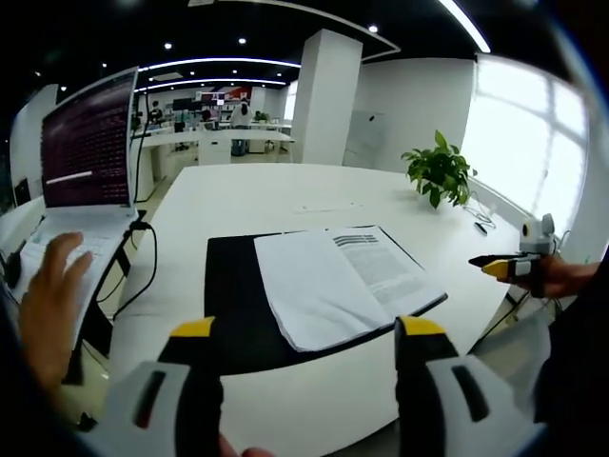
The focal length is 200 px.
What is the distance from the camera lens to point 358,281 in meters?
0.380

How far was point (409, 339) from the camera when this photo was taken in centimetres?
7.8

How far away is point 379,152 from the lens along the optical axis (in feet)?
10.163

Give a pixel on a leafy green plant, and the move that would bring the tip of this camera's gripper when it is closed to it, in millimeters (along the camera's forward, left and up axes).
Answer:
(440, 170), offset (662, -633, 335)

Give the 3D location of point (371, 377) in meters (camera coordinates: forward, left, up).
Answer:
(0.218, -0.092, -0.213)

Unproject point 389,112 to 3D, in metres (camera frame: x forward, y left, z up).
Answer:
(2.732, -1.376, 1.927)

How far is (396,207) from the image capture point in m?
0.797

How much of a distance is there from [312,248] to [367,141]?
11.084 feet

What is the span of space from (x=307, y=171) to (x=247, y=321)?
35.06 inches

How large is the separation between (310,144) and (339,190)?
225.0 centimetres

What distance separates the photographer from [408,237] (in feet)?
1.902

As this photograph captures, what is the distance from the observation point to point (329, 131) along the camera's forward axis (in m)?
2.826

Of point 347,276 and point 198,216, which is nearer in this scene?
point 347,276

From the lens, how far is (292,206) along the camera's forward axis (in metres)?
0.650

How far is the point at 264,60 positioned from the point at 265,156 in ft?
8.764

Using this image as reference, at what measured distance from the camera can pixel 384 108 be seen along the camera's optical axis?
2797mm

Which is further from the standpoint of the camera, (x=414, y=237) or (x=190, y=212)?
(x=414, y=237)

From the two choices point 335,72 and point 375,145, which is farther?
point 375,145
